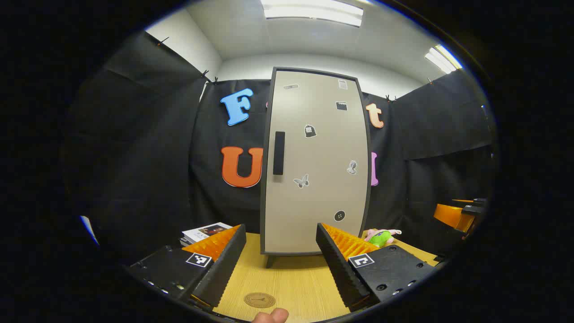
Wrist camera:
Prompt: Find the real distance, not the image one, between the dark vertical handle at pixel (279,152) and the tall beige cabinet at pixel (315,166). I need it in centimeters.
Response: 12.3 centimetres

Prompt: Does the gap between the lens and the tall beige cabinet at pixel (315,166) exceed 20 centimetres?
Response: yes

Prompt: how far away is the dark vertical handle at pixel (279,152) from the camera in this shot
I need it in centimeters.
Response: 43.2 centimetres

